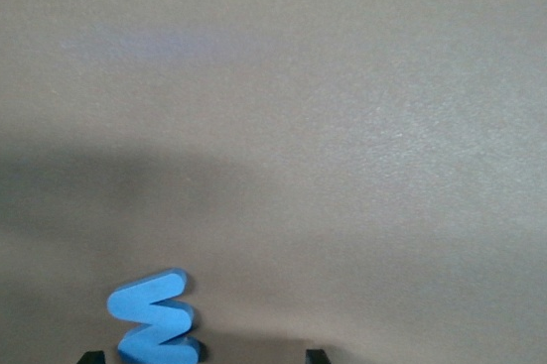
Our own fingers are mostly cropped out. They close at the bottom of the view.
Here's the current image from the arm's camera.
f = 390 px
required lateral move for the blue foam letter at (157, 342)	Left
